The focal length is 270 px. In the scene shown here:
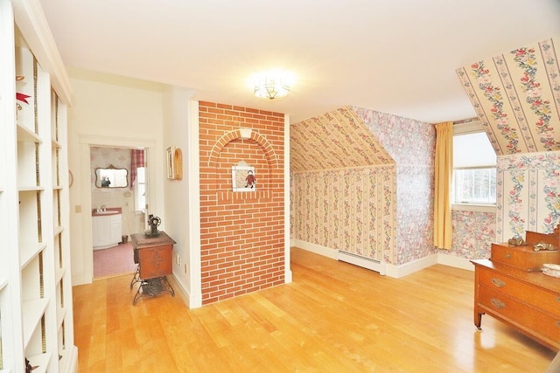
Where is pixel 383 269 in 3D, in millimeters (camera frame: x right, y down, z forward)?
(1435, 1151, 3693)

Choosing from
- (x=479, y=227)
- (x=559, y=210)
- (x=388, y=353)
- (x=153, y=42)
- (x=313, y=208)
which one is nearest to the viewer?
(x=153, y=42)

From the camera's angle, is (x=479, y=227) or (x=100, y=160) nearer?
(x=479, y=227)

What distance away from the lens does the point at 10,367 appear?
0.92 m

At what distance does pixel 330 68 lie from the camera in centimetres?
203

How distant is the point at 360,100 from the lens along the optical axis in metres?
2.85

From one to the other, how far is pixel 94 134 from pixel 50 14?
252 centimetres

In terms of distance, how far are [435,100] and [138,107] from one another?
3.82 metres

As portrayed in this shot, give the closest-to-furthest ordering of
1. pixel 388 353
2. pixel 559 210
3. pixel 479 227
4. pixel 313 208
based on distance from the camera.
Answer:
pixel 388 353 < pixel 559 210 < pixel 479 227 < pixel 313 208

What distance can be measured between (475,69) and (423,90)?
54 cm

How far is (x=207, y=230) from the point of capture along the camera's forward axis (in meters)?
2.84

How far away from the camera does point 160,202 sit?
3.94m

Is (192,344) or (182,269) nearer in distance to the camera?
(192,344)

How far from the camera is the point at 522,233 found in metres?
2.64

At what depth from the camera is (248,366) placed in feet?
6.15

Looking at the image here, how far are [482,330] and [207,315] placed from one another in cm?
245

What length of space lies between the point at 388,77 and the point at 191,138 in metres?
1.92

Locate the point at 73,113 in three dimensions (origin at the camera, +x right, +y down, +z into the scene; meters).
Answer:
(-2.62, -0.94, 3.39)

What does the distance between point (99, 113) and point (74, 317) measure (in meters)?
2.48

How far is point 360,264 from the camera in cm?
402

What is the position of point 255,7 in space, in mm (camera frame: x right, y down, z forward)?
(-118, -879, 1308)

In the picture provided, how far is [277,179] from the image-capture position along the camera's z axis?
335 centimetres

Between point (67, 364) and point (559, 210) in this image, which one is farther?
point (559, 210)
